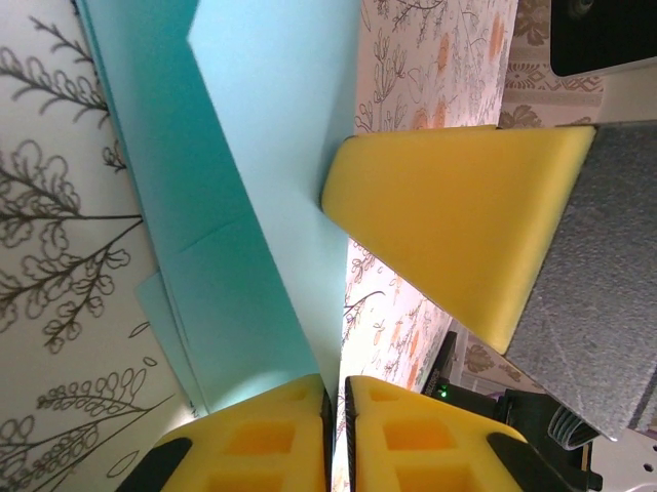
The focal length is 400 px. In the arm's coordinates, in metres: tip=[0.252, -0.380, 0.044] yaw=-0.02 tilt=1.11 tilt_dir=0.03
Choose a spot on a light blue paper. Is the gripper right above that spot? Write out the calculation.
Light blue paper: pixel (277, 58)
Going straight down, the gripper lands at: (276, 370)
Error right in the image ≈ -0.006 m
Error up in the image ≈ 0.072 m
Image right, in the arm's axes = (cos(yaw), sin(yaw)) = (cos(-0.02), sin(-0.02)) = (1.000, -0.020)
Image up, in the arm's axes = (-sin(yaw), cos(yaw)) = (0.020, 1.000)
Move = error right × image right + error up × image up = -0.006 × (1.000, -0.020) + 0.072 × (0.020, 1.000) = (-0.005, 0.072) m
Target = tip + move = (0.252, -0.380) + (-0.005, 0.072) = (0.247, -0.308) m
Distance to move = √((-0.005)² + 0.072²) = 0.072 m
Lined up (within 0.02 m)? 0.072 ≥ 0.02, so no
